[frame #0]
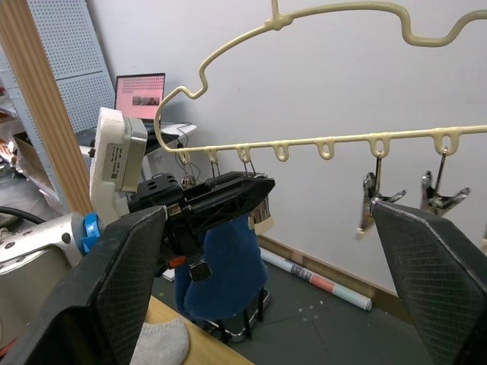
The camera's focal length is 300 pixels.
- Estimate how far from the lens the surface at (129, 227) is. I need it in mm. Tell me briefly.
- Depth: 78 millimetres.
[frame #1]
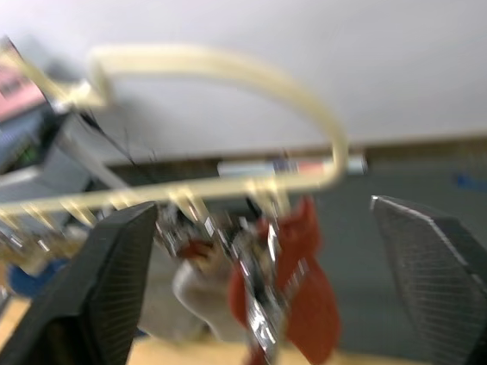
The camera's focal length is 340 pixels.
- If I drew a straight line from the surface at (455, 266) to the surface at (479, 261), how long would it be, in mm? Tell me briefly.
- roughly 4 millimetres
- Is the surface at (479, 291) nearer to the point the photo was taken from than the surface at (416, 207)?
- Yes
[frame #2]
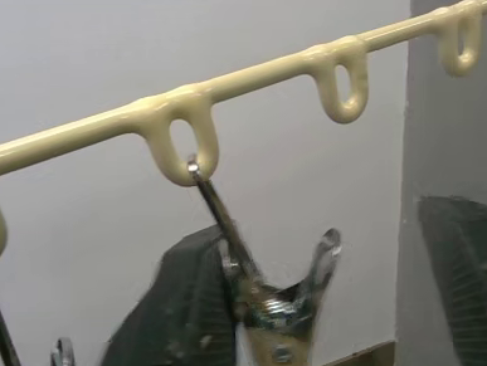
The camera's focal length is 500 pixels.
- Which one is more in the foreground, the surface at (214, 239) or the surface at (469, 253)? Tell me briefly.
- The nearer one is the surface at (469, 253).
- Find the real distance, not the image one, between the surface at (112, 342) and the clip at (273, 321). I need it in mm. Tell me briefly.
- Roughly 34 millimetres in a straight line.
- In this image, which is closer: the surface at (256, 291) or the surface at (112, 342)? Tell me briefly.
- The surface at (112, 342), it seems.
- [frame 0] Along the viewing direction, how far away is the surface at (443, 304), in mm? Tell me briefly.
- 68 millimetres.
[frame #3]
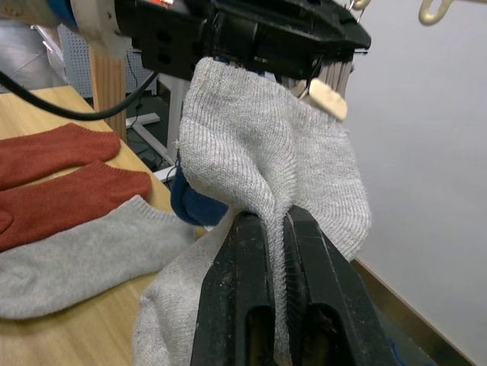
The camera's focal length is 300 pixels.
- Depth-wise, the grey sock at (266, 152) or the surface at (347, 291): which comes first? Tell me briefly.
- The surface at (347, 291), I think.
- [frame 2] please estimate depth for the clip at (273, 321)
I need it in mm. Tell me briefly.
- It's 97 millimetres away.
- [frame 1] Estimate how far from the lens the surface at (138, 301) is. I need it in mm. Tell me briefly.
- 86 millimetres from the camera.
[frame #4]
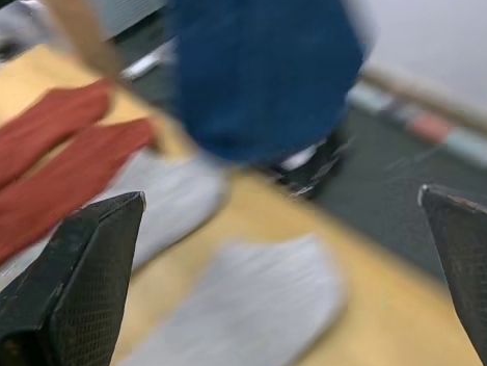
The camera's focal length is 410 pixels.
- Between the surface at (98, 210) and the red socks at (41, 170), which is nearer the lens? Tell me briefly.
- The surface at (98, 210).
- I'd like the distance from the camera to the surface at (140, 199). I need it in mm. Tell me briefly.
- It's 105 millimetres away.
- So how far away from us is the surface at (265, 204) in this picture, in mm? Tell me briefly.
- About 346 millimetres.
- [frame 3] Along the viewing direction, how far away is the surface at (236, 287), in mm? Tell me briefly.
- Somewhere near 62 millimetres.
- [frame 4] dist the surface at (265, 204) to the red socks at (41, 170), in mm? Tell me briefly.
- About 224 millimetres.
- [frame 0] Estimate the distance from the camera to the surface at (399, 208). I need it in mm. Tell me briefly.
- 92 millimetres, roughly.
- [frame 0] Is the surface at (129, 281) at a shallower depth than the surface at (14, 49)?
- Yes
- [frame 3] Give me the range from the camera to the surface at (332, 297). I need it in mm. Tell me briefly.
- Around 60 millimetres.
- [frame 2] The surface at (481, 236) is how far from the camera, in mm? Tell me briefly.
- I'd say 78 millimetres.
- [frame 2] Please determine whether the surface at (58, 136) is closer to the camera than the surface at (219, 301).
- No
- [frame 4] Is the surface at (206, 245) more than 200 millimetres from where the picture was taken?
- Yes
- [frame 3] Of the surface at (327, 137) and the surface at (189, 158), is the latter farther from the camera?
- No
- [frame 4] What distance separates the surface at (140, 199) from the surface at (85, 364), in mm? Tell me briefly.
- I'd say 43 millimetres.
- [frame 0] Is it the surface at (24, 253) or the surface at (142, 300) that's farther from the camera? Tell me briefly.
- The surface at (24, 253), it's more distant.
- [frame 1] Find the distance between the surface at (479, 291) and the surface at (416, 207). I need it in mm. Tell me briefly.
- My estimate is 28 millimetres.
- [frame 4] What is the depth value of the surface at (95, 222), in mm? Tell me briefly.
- I'd say 77 millimetres.
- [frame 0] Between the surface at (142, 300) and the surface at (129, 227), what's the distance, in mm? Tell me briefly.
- About 20 millimetres.
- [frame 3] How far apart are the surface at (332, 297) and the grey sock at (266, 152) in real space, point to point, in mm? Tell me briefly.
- That's roughly 55 millimetres.
